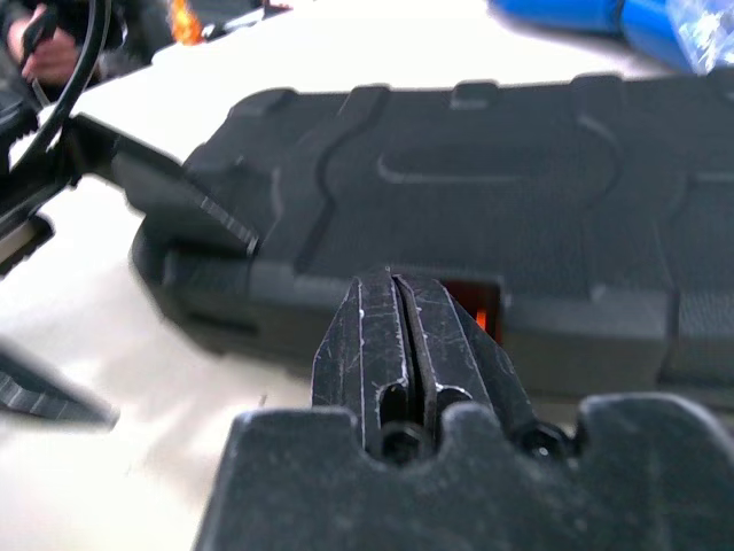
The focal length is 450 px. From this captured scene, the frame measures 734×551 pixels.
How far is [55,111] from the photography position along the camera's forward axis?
0.491 ft

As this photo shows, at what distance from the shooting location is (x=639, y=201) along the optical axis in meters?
0.13

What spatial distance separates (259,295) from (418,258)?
5.0 cm

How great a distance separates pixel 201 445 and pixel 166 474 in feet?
0.05

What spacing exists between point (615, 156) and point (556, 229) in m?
0.04

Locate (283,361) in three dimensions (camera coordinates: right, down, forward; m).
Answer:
(-0.028, 0.031, 0.160)

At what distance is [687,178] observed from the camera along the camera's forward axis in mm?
136

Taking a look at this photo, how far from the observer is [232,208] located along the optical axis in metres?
0.16

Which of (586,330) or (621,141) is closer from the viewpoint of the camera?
(586,330)

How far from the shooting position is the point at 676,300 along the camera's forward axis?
10.8 centimetres

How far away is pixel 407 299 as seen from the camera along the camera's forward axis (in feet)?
0.28

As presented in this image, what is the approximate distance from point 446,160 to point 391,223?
3.8 centimetres

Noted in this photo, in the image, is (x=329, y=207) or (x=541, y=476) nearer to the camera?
(x=541, y=476)

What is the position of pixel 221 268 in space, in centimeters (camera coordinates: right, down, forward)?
(-4.6, -0.2, 15.0)

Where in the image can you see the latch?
(477, 307)

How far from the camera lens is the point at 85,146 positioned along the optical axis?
15.1 centimetres

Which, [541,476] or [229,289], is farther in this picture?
[229,289]

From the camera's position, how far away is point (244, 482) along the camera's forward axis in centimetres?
4.8
